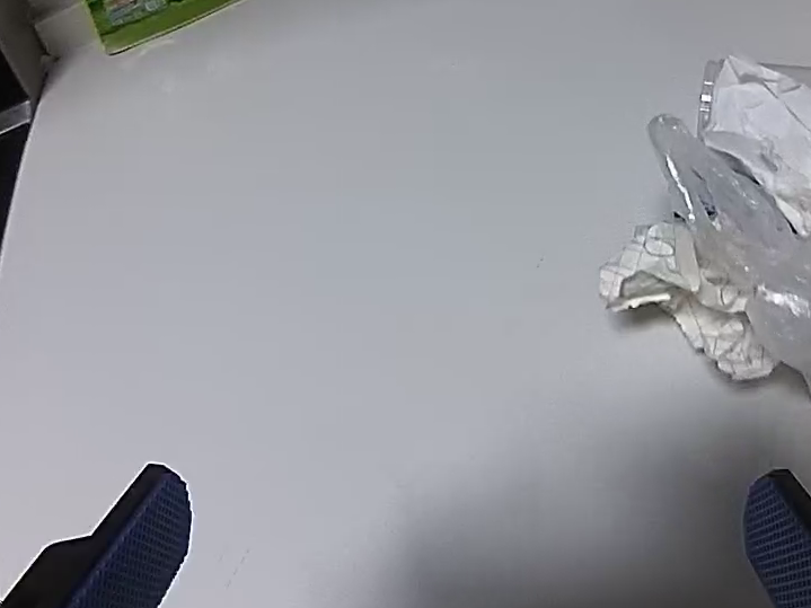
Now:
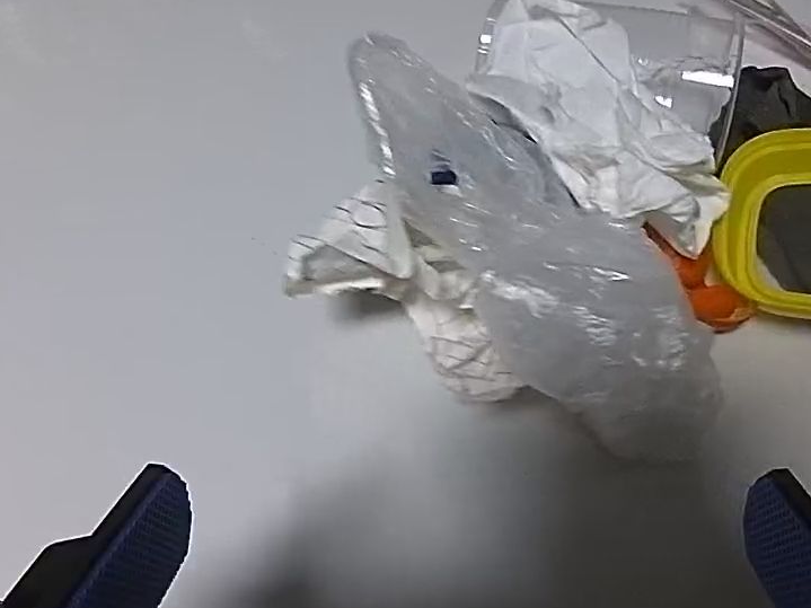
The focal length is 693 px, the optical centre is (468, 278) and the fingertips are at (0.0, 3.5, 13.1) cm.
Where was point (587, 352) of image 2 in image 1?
out of view
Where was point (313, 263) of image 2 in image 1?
[627, 284]
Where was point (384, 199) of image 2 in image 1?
[673, 234]
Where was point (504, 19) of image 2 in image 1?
[719, 83]
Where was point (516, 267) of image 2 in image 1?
[777, 281]
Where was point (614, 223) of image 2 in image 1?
out of view
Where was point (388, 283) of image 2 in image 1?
[674, 296]
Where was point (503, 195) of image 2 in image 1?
[750, 228]
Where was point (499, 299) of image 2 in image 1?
[769, 303]
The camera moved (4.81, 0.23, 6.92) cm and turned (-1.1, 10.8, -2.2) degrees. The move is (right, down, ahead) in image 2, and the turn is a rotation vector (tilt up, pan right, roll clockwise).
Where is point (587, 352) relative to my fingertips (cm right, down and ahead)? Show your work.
Same point in image 1: out of view, so can't triangulate
Estimated depth: about 14.8 cm
Right of the camera = (x - centre x) * depth / focal length = (587 - 468) * 14.8 / 693 = 2.5 cm
Down from the camera = (y - centre y) * depth / focal length = (352 - 278) * 14.8 / 693 = 1.6 cm
From the fingertips = (right, down, depth) - fingertips = (2.5, 1.6, 14.8) - (0.0, 3.5, 13.1) = (2.5, -1.9, 1.7) cm
Between the fingers? no
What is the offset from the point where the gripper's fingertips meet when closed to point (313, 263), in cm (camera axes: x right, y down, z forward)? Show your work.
Same point in image 1: (627, 284)
Lens distortion: small
Without the rotation = (627, 284) rotated by (1.1, -10.8, 2.2) degrees = (494, 274)
Disparity in x = 494 - 313 = 181 px
Pixels from centre = 494 - 468 = 26 px
Depth = (focal length * move right - pixels from centre * move ahead) / disparity = (693 * 4.81 - 26 * 6.92) / 181 = (3333.33 - 179.92) / 181 = 3153.41 / 181 = 17.4 cm
Right of the camera = (x - centre x) * depth / focal length = (313 - 468) * 17.4 / 693 = -3.9 cm
Down from the camera = (y - centre y) * depth / focal length = (263 - 278) * 17.4 / 693 = -0.4 cm
From the fingertips = (right, down, depth) - fingertips = (-3.9, -0.4, 17.4) - (0.0, 3.5, 13.1) = (-3.9, -3.9, 4.3) cm
Between the fingers? no
